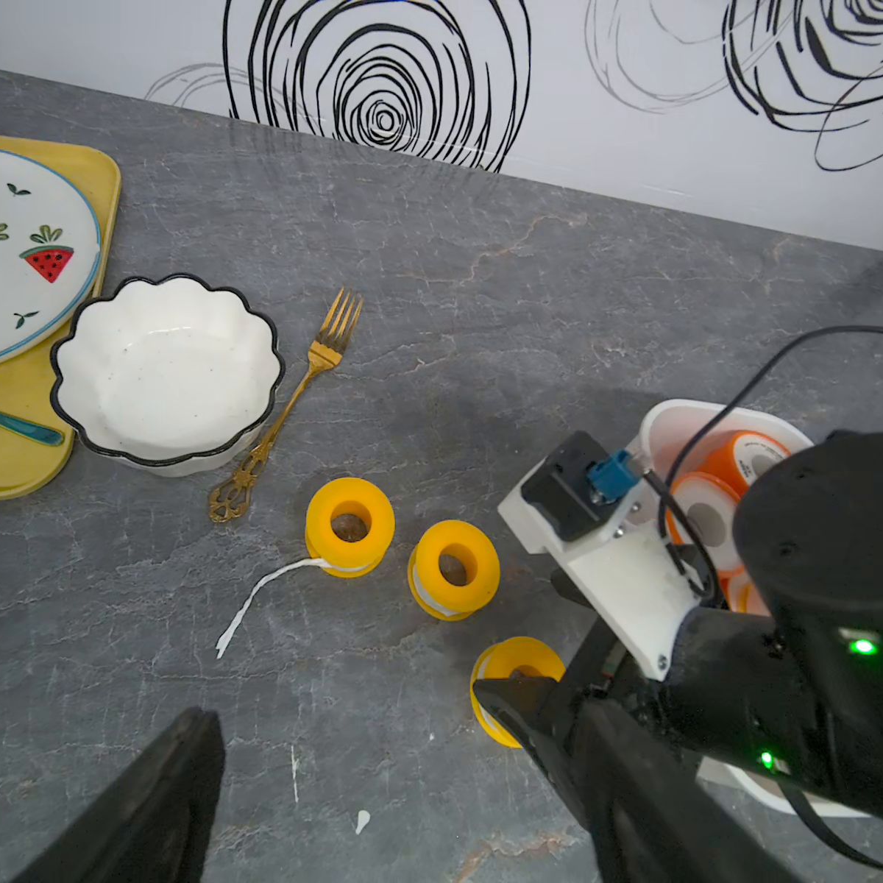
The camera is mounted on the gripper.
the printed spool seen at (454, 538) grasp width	6.2 centimeters
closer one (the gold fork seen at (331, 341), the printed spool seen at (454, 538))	the printed spool
